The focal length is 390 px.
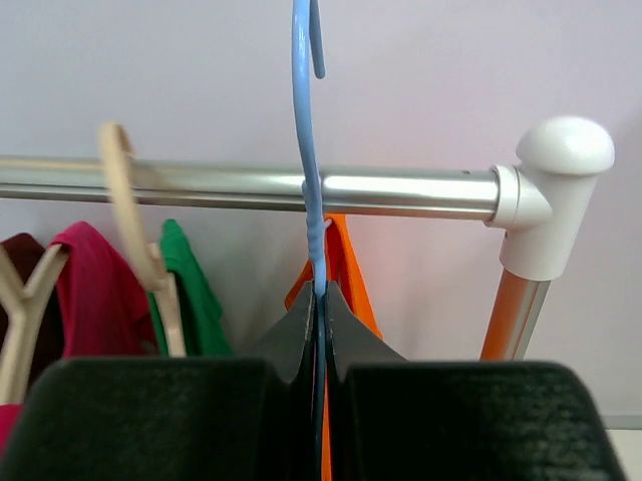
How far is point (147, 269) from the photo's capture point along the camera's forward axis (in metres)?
0.16

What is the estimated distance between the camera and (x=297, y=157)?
1.307ft

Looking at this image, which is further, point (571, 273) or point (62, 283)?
point (571, 273)

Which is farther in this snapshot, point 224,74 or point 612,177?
point 612,177

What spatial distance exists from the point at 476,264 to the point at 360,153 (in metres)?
0.20

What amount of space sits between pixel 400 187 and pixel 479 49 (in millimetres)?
264

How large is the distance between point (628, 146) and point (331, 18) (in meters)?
0.32

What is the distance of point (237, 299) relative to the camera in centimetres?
51.0

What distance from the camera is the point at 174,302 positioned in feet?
0.72

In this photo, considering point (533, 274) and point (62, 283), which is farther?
point (62, 283)

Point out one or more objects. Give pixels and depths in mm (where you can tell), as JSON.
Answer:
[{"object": "blue hanger", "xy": [304, 150]}, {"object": "clothes rail", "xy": [401, 190], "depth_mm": 151}]

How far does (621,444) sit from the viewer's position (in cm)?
59.8

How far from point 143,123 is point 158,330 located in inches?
9.01

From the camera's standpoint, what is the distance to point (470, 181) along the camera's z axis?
0.15 meters

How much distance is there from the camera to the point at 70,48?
0.34 metres

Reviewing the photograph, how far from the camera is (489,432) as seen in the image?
31mm

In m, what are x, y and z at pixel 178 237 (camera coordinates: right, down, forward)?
(-0.123, -0.005, 0.328)

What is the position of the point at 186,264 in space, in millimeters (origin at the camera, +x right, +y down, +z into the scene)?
(-110, 16, 312)
